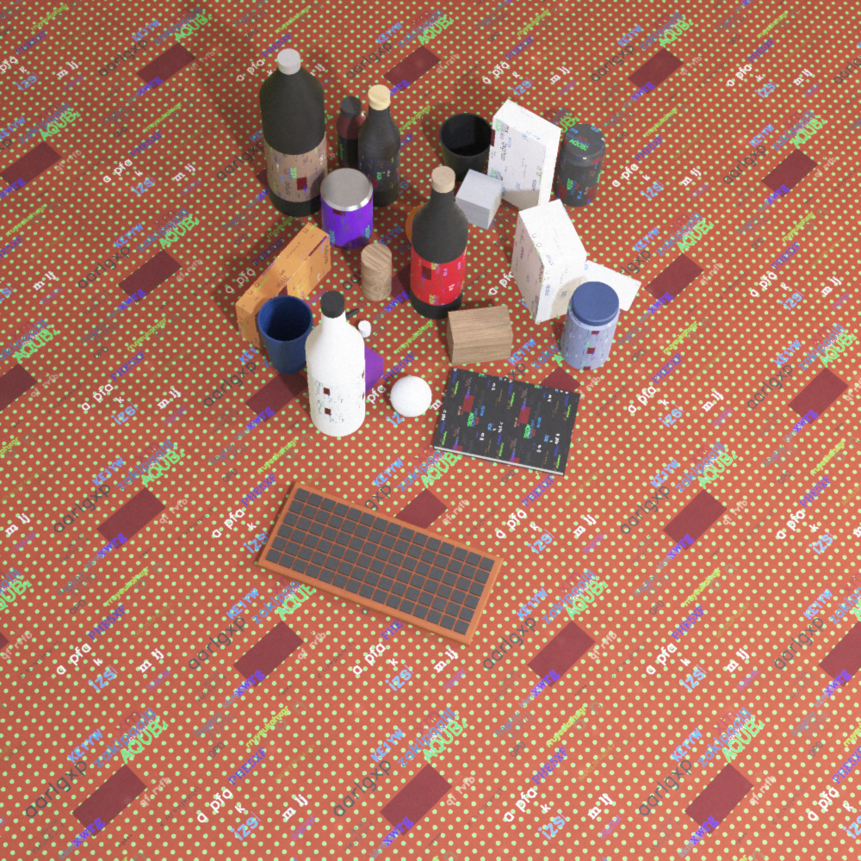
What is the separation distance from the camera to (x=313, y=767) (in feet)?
6.81

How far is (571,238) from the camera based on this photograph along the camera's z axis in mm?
2254

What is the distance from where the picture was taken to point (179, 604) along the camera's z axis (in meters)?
2.17

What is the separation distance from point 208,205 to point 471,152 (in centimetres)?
40.2

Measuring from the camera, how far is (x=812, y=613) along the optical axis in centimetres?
218.6

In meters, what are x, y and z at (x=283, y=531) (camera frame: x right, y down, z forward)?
(-0.195, 0.135, 2.198)

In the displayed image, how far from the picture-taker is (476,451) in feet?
7.43

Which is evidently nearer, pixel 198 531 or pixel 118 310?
pixel 198 531

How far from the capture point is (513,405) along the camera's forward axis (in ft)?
7.54

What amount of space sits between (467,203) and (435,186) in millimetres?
288

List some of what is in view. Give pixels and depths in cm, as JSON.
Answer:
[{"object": "box", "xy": [523, 155], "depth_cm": 234.3}]

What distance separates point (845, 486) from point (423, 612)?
61.3 centimetres

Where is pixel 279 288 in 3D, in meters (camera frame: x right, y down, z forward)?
(-0.208, -0.195, 2.279)

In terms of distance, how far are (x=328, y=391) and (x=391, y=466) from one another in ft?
0.54

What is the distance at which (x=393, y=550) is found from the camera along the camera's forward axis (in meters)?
2.19

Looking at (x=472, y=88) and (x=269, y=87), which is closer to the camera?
(x=269, y=87)

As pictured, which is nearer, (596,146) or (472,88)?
(596,146)

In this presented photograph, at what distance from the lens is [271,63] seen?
256.4 cm
